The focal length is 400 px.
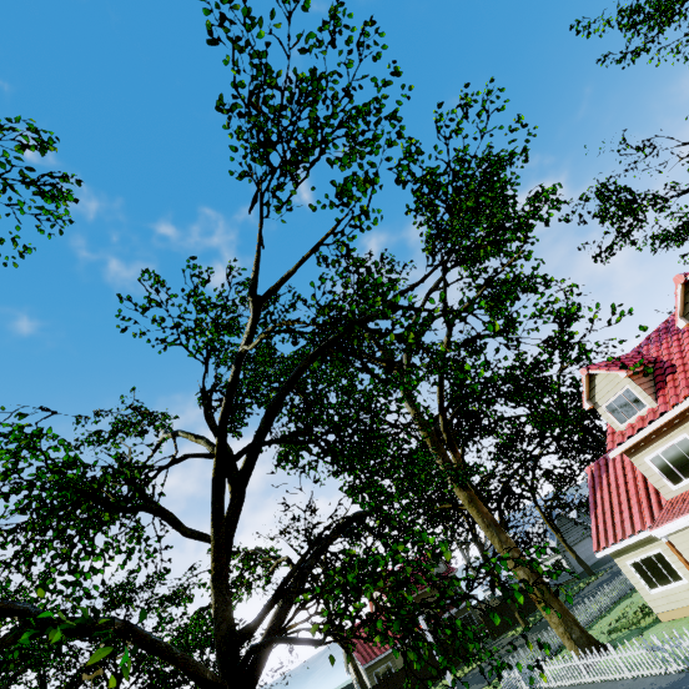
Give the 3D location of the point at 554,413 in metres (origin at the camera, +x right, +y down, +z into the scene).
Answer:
(13.23, 4.35, 24.68)

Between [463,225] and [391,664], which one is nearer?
[463,225]

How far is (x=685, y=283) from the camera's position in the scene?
13.5 meters

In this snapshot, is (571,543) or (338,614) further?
(571,543)

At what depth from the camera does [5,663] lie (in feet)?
38.7

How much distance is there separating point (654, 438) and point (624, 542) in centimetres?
551

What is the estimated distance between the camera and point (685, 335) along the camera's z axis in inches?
604

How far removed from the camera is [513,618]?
123 ft

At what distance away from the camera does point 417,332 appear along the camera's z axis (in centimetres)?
610

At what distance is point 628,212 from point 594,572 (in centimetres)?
3635

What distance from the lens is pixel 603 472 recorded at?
20346 mm

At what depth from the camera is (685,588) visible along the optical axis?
15.7 meters

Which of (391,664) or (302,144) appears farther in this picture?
(391,664)

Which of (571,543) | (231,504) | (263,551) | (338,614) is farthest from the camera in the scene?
(571,543)

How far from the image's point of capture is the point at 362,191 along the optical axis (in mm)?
4900

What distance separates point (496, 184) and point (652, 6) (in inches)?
613

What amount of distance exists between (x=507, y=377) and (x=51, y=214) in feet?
80.6

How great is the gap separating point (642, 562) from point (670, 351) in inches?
372

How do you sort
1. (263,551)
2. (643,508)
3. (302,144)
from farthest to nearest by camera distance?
(643,508)
(263,551)
(302,144)

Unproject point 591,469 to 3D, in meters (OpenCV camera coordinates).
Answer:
(13.57, 6.89, 21.50)

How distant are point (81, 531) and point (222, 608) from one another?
277cm

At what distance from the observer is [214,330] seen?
799 cm

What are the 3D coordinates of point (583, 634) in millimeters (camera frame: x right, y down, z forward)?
(10852, 13147, 17596)
